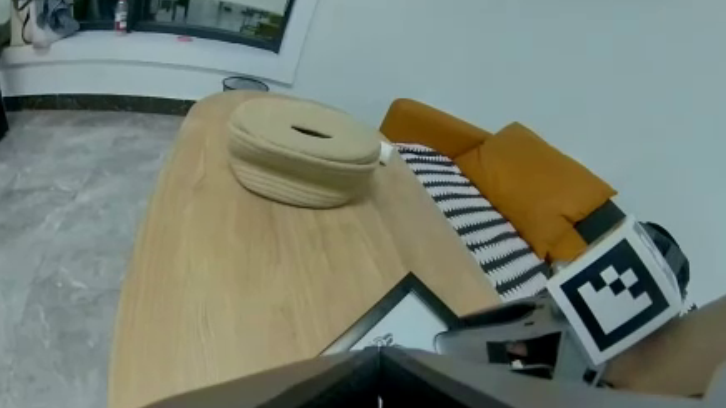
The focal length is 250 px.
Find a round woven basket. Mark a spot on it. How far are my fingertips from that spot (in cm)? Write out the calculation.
Where the fingertips would meet: pixel (390, 337), depth ≈ 11.0 cm
Round woven basket: pixel (302, 150), depth ≈ 29.9 cm
Ahead = object depth − fingertip depth = 29.9 − 11.0 = 18.9 cm
Right of the fingertips ≈ -9.6 cm
Down from the fingertips ≈ -14.2 cm
Distance = √(ahead² + right² + down²) = √(18.9² + (-9.6)² + (-14.2)²) = 25.5 cm
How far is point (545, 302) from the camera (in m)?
0.189
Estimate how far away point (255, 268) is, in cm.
25.7
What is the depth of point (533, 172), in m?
0.811
